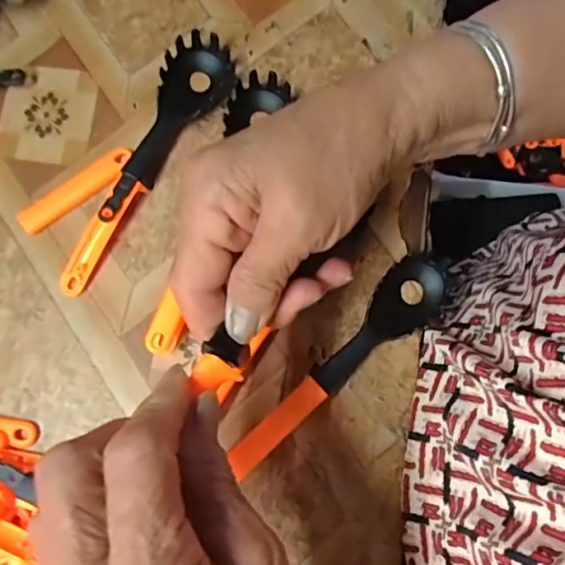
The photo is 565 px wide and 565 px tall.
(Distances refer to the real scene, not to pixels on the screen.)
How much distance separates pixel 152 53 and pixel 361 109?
0.191m

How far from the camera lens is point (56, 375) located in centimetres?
31.2

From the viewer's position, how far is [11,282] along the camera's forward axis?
32.1 centimetres

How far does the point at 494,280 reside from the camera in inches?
12.66

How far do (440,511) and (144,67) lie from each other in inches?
12.05

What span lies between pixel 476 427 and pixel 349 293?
0.102 m

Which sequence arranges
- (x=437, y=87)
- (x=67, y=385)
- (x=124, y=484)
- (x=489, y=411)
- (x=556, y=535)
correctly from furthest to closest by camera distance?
1. (x=67, y=385)
2. (x=489, y=411)
3. (x=437, y=87)
4. (x=556, y=535)
5. (x=124, y=484)

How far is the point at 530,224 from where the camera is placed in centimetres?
41.9

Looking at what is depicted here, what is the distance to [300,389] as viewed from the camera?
0.296 meters

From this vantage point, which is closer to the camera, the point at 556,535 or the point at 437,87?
the point at 556,535

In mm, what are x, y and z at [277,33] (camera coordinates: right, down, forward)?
(-3, -158, 351)

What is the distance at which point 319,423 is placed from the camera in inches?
12.04

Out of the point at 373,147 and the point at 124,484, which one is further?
the point at 373,147

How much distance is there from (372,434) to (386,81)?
7.25 inches

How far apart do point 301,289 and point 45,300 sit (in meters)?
0.165

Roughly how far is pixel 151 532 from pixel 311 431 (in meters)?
0.160

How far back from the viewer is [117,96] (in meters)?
0.341

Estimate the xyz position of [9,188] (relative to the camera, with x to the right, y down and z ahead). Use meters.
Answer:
(-0.164, -0.057, 0.332)

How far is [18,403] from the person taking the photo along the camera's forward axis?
309mm

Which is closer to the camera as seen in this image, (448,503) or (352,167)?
(352,167)

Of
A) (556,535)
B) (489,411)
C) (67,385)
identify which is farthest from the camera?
(67,385)

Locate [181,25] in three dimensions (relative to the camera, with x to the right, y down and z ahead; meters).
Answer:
(-0.064, -0.163, 0.350)

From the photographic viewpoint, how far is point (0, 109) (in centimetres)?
34.3
